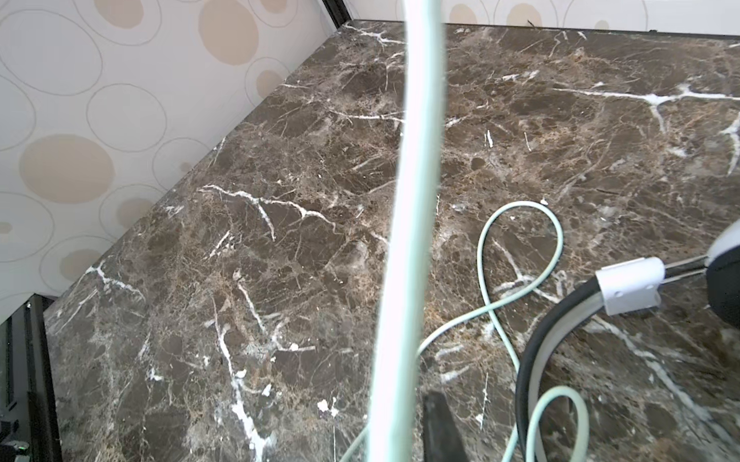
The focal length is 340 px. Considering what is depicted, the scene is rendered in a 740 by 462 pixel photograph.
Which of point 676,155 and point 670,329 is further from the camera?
point 676,155

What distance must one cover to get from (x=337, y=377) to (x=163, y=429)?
0.616 ft

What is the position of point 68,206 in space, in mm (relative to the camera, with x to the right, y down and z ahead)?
(-476, -40, 620)

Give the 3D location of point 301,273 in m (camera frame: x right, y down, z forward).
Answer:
(-0.071, 0.042, 0.386)

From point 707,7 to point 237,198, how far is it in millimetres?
616

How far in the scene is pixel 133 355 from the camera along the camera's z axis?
0.441m

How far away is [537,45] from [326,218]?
338 millimetres

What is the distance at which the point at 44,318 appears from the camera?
582 mm

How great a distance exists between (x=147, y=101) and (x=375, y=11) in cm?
44.4

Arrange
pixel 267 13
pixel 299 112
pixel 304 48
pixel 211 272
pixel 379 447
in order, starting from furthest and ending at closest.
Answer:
1. pixel 304 48
2. pixel 267 13
3. pixel 299 112
4. pixel 211 272
5. pixel 379 447

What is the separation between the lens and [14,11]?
50.7 cm

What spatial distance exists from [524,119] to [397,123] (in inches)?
6.52

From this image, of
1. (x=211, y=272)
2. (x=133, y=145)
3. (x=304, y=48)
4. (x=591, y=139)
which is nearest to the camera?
(x=591, y=139)

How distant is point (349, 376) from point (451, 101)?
32.3cm

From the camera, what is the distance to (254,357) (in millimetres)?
355

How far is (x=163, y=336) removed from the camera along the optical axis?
1.430ft

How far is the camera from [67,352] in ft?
1.660

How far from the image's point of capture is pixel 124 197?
0.661 metres

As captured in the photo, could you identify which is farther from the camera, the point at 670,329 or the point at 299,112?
the point at 299,112

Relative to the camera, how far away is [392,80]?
0.513 m

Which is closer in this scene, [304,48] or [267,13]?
[267,13]

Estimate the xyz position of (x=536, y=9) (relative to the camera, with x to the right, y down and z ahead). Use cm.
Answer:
(23.7, -29.5, 44.6)

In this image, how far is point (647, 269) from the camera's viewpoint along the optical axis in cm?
17.5
